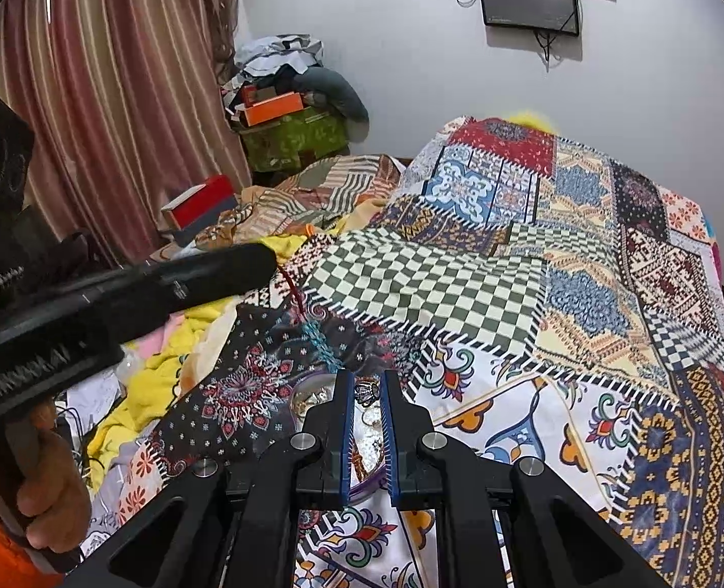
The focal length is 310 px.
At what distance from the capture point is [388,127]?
5.048 feet

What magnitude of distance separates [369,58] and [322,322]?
5.180ft

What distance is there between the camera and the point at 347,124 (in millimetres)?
1645

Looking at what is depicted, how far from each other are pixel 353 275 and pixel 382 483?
0.22 m

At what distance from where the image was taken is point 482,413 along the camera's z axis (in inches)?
8.39

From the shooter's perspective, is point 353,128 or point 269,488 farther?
point 353,128

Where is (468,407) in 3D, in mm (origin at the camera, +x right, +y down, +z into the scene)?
(82, 87, 221)

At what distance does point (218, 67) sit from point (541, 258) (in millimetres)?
2100

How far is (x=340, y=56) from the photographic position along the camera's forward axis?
134.4 cm

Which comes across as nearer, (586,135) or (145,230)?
(586,135)

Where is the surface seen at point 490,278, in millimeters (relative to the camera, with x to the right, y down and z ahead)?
(131, -17, 301)

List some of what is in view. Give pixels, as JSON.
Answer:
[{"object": "wall screen", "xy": [529, 0]}]

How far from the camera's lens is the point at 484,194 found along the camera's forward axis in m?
0.54

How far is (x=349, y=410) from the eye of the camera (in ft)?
0.30

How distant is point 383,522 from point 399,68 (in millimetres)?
1675

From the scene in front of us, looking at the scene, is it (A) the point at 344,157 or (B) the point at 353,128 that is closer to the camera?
(A) the point at 344,157

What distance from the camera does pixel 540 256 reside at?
0.36m

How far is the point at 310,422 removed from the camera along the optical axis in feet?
0.29
